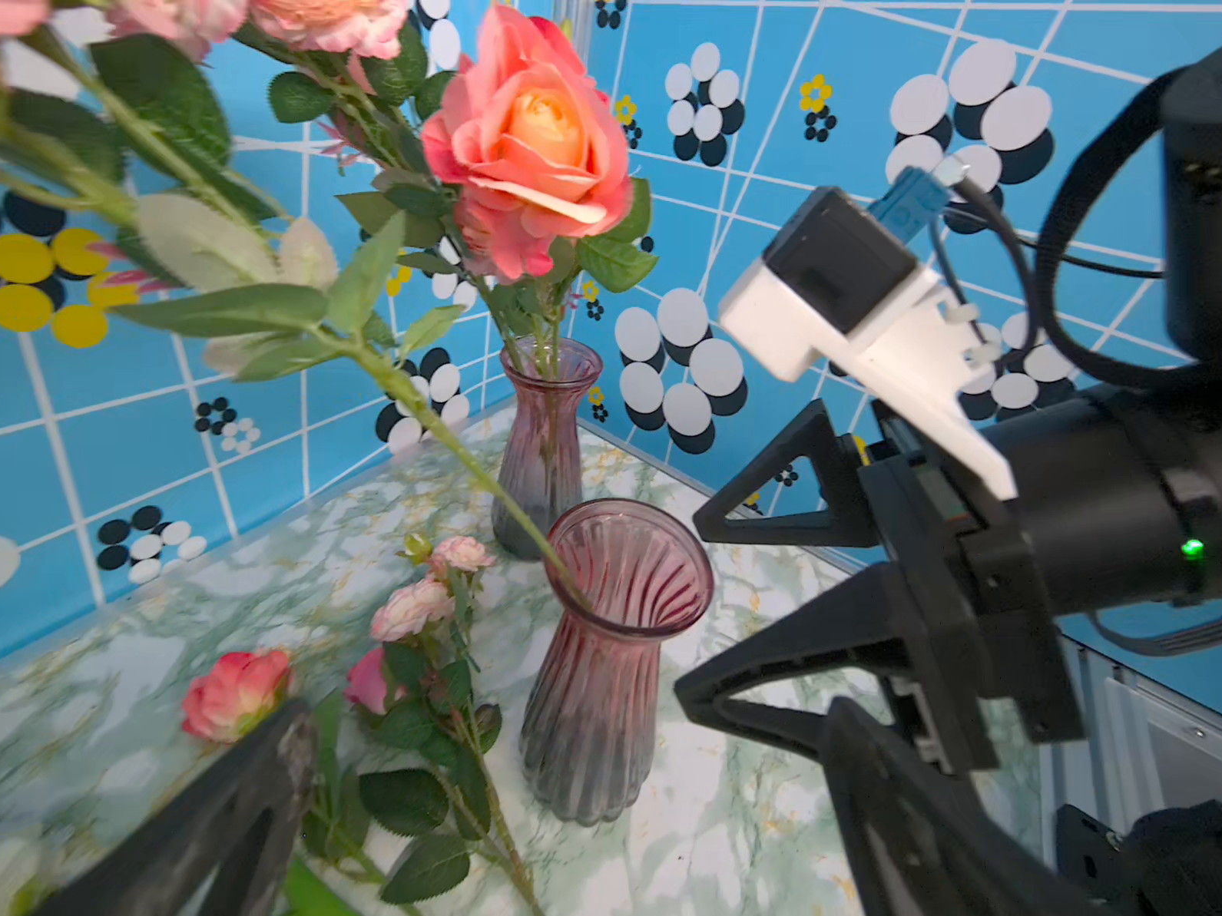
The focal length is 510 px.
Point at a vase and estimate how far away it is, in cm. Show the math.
Position in the image: (637, 561)
Edges: (593, 824), (640, 503)
Size in the image = √((640 - 593)² + (824 - 503)²) = 324 px
Actual size ≈ 22.8 cm
Distance = focal length × actual size / size in the image = 510 × 22.8 / 324 = 35.9 cm
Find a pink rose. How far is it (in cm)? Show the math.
Position in the image: (525, 139)
Edges: (434, 172), (607, 103)
Size in the image = √((607 - 434)² + (172 - 103)²) = 186 px
Actual size ≈ 6.9 cm
Distance = focal length × actual size / size in the image = 510 × 6.9 / 186 = 18.9 cm
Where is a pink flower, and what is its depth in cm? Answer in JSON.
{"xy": [233, 699], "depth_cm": 37.6}
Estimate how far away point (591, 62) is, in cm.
68.9
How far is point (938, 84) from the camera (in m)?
0.485
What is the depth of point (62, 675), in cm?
42.7
